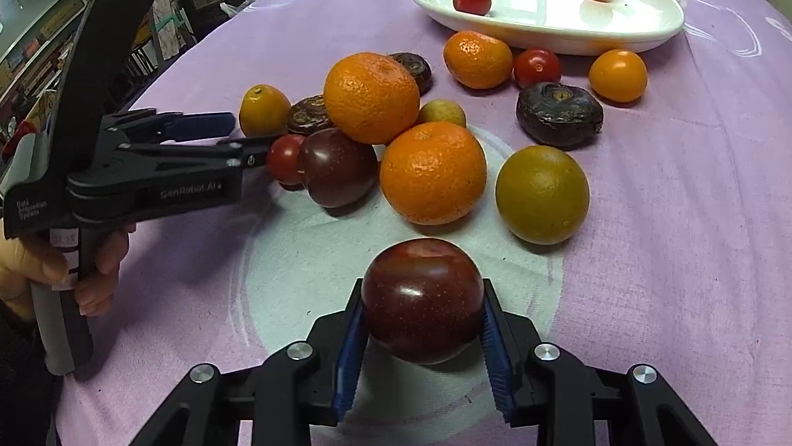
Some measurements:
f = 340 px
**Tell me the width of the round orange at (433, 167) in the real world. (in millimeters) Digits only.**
44

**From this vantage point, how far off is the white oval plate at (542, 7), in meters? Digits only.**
0.265

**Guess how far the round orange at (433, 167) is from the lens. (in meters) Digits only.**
0.129

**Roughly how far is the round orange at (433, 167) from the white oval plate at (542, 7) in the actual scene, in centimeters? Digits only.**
24.4

